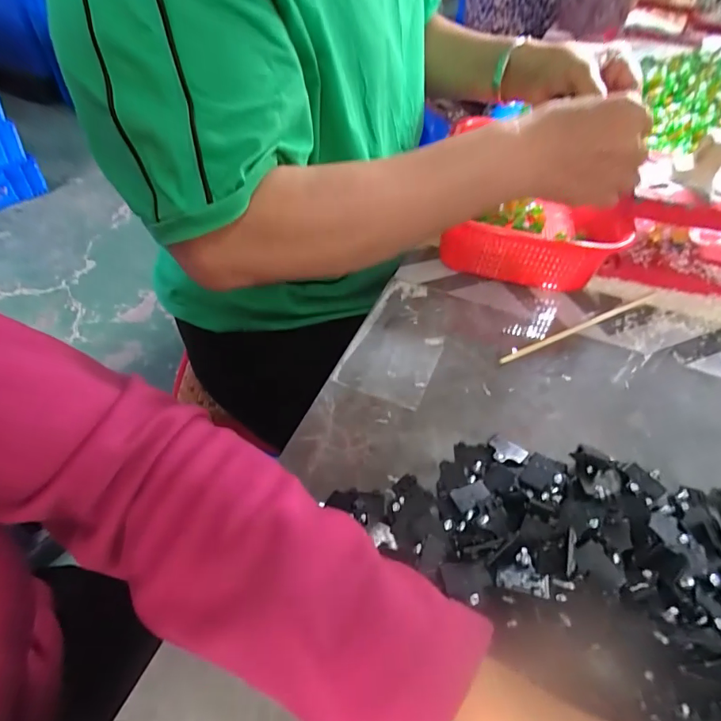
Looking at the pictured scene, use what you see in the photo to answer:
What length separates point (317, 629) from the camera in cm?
16.8

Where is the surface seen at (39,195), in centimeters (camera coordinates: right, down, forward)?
(-131.4, -67.6, 181.2)

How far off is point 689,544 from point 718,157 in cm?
32.0

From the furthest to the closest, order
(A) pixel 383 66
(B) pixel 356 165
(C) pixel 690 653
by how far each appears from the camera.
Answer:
(A) pixel 383 66 > (B) pixel 356 165 > (C) pixel 690 653

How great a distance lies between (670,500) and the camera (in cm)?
27.8

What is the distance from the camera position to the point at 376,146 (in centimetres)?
36.3

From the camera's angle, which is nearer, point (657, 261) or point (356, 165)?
point (356, 165)

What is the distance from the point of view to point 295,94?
24.6 cm

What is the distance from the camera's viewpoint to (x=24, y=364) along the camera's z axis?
19.1cm

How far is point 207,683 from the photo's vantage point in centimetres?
20.8

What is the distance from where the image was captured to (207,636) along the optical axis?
0.196m

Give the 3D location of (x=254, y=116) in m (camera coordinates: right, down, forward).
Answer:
(-0.057, -0.132, 0.240)

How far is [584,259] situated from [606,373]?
0.323 feet

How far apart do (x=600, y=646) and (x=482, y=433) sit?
0.432ft

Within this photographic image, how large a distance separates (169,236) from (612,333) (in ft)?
1.167

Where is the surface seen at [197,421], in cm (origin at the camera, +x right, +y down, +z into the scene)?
(-8.7, 3.2, 23.6)

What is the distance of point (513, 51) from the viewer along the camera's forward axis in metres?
0.425

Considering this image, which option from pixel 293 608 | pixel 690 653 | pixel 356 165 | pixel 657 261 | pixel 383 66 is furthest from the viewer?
pixel 657 261

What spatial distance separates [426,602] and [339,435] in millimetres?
140

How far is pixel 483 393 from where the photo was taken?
333 mm

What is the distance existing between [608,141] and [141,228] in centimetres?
182.5

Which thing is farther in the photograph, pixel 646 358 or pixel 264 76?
pixel 646 358

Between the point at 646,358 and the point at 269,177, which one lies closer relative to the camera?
the point at 269,177
